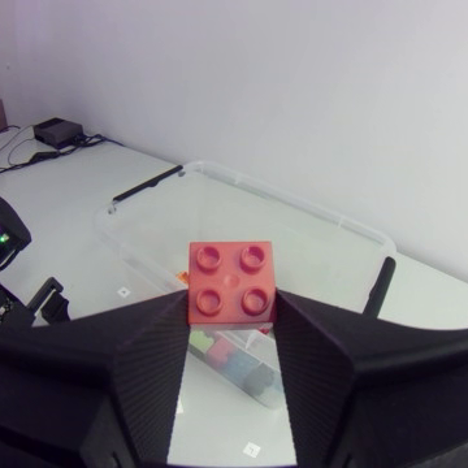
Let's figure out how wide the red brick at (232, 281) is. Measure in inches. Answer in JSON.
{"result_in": 1.2}
